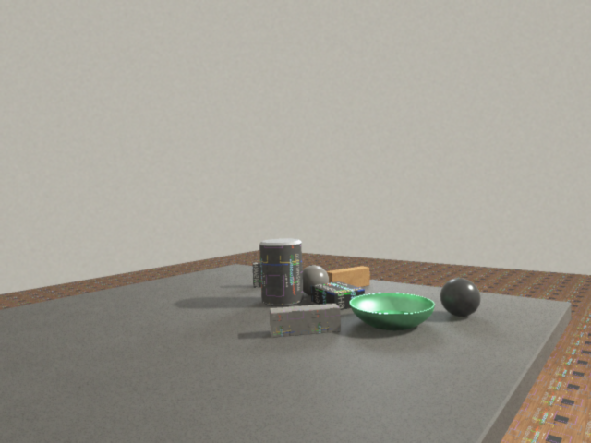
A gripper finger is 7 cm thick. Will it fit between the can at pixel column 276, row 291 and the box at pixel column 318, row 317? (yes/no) yes
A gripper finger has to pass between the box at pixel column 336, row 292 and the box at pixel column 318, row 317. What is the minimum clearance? ~8 cm
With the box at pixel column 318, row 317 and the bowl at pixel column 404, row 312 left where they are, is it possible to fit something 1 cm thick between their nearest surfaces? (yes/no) yes
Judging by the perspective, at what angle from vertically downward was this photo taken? ~86°
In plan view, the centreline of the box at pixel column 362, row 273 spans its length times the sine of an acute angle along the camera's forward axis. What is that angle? ~32°
